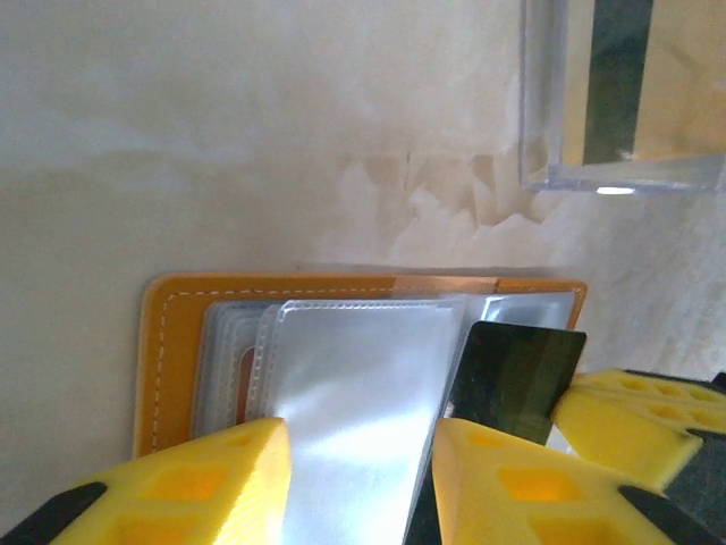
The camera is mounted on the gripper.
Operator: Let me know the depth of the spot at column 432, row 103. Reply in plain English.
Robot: Depth: 0.105 m.
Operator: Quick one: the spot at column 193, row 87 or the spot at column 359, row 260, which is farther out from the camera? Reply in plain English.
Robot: It would be the spot at column 359, row 260.
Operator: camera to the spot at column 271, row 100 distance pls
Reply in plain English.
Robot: Approximately 0.081 m.
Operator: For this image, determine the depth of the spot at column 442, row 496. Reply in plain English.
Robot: 0.085 m.
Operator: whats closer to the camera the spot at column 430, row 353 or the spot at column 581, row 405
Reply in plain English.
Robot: Pretty sure it's the spot at column 430, row 353.
